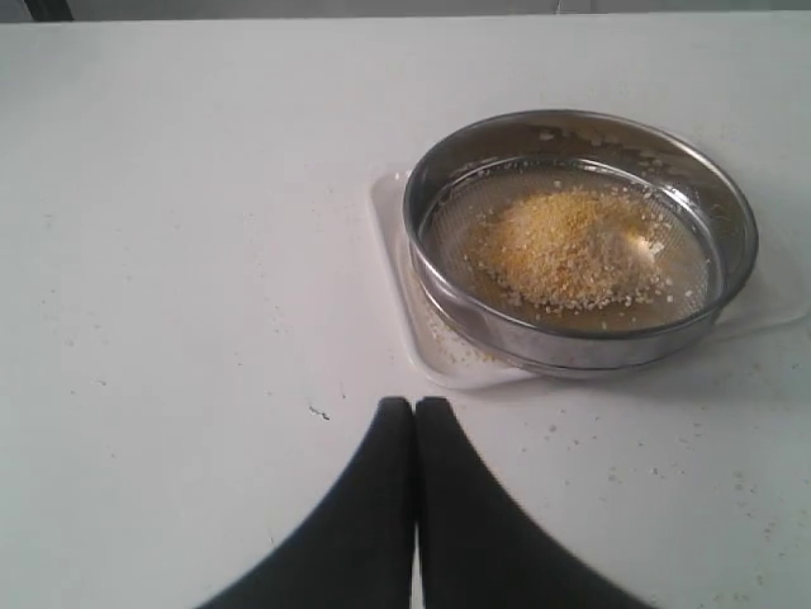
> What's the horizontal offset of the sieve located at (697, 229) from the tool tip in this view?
191 millimetres to the right
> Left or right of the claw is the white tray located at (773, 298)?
right
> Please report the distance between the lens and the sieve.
around 413 millimetres
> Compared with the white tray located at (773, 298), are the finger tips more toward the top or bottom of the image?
bottom
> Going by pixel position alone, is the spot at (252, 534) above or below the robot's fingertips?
below
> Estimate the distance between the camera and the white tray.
around 396 millimetres
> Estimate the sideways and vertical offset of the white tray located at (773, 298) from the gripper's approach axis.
230 millimetres to the right, 80 millimetres down
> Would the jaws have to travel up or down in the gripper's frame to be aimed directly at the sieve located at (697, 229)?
down
